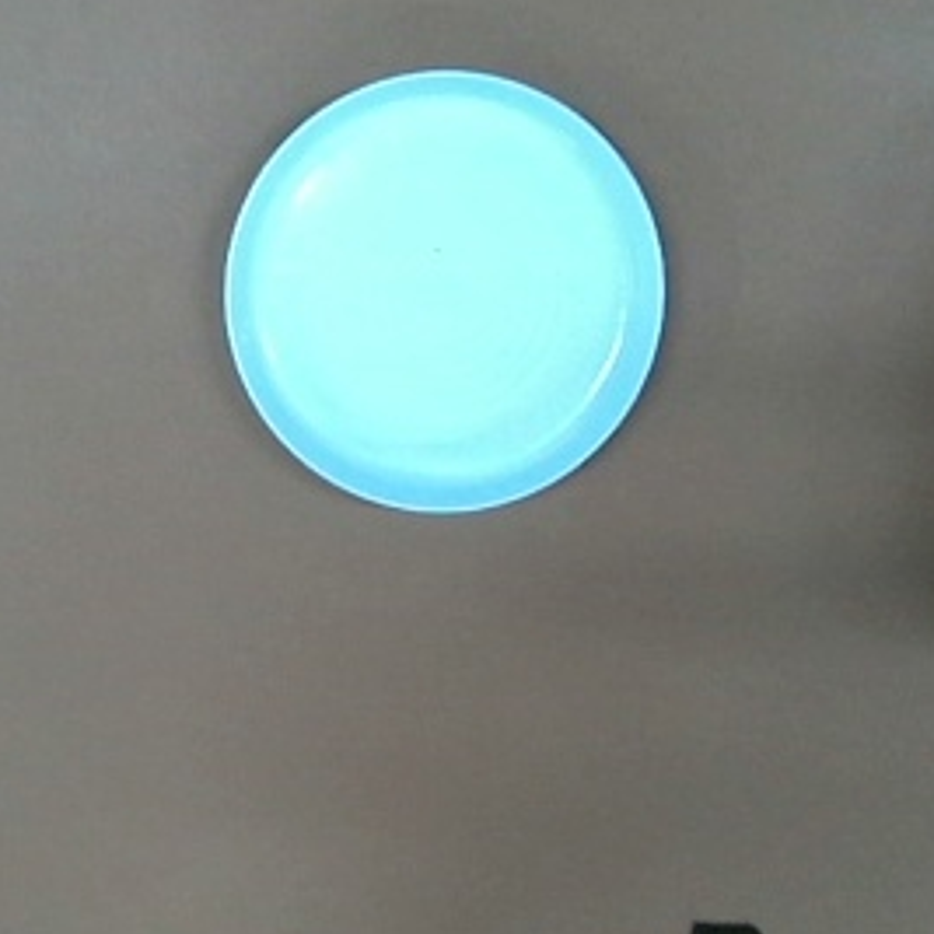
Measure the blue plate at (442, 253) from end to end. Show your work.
Physical size ≈ 18.7 cm
Opposite edges: (248, 390), (642, 193)
Size in the image = sqrt((642 - 248)^2 + (390 - 193)^2) = 441 px
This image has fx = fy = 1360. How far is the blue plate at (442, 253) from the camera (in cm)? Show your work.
Depth = focal length * physical size / size in the image = 1360 * 18.7 / 441 = 57.7 cm
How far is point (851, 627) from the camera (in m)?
0.616
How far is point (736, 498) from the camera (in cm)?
60.6
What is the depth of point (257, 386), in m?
0.590
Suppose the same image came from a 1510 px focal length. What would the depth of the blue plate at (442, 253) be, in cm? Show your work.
Depth = focal length * physical size / size in the image = 1510 * 18.7 / 441 = 64.0 cm
